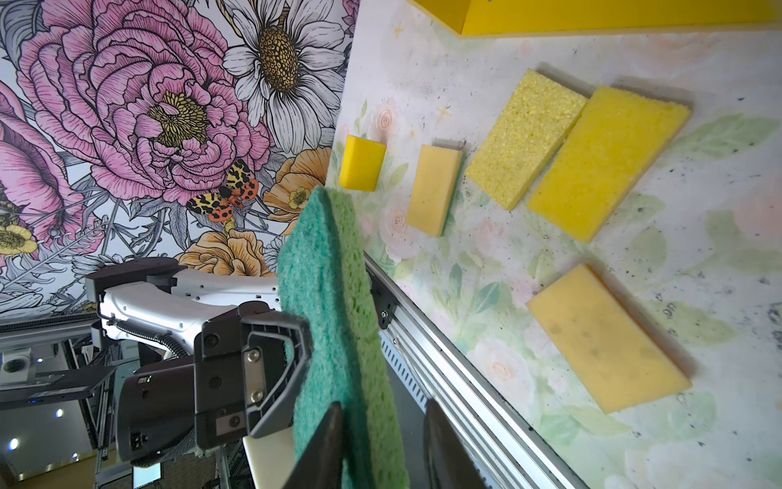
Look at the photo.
The distance separating the smooth yellow sponge at x=362, y=160 and the green sponge at x=324, y=280 is roughly 41.8cm.
Between the smooth yellow sponge at x=362, y=160 and the green sponge at x=324, y=280, the one closer to the camera is the green sponge.
To fit around the smooth yellow sponge at x=362, y=160, the fingers should spread 7.4cm.
